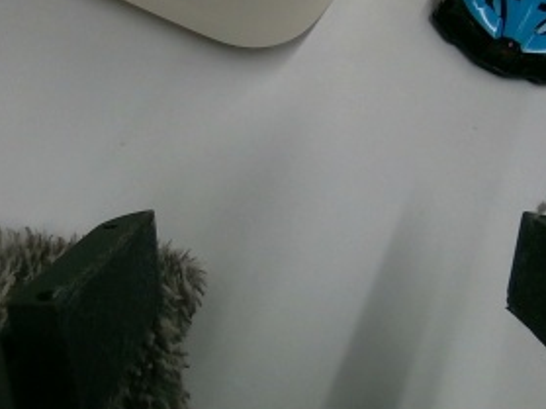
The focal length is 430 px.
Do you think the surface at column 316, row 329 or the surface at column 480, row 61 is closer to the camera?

The surface at column 316, row 329, by the look of it.

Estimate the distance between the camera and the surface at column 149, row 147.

Estimated at 15.2 cm.

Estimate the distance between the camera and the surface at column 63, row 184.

The depth is 14.4 cm.

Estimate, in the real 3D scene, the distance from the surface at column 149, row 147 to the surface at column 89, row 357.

The distance is about 9.7 cm.

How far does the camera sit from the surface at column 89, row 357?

It's about 6.7 cm away.

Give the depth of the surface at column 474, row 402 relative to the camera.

Approximately 12.7 cm.

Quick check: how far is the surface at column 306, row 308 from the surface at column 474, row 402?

About 5.9 cm, straight-line.

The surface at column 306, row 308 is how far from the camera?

The surface at column 306, row 308 sits about 13.4 cm away.

